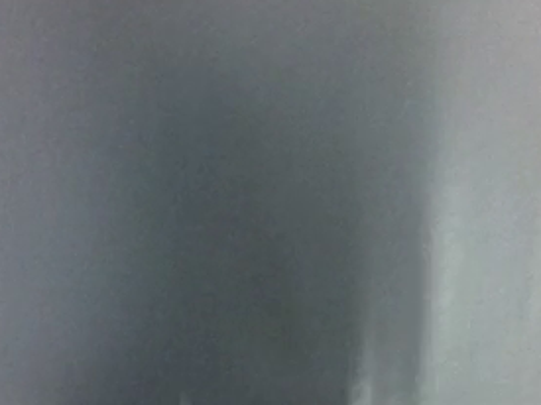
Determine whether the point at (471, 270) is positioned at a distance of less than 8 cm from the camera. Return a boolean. False
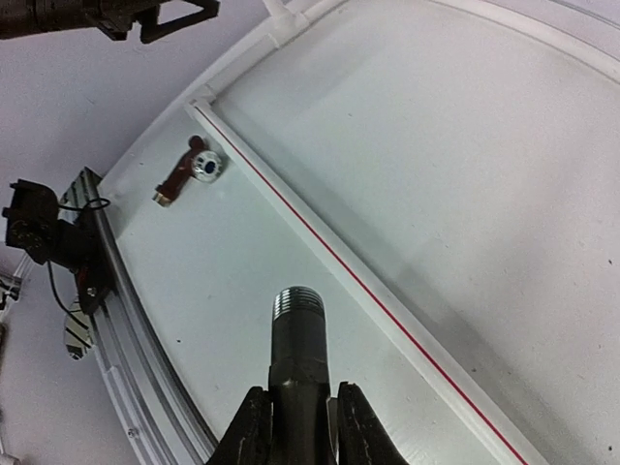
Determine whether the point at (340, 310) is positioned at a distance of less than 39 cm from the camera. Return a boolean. True
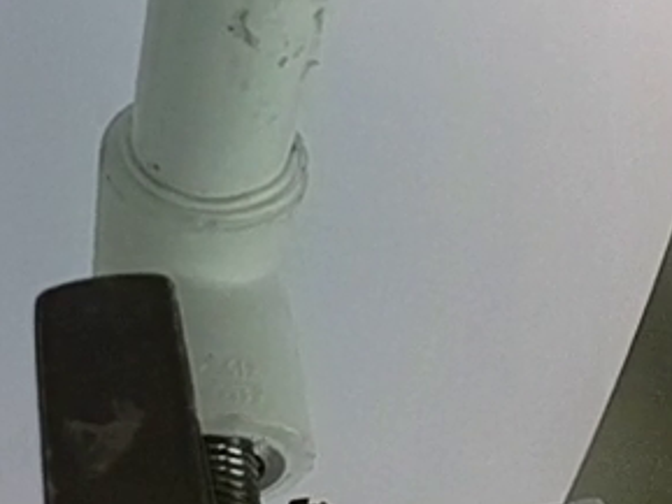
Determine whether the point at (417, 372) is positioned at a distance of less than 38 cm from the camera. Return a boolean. False
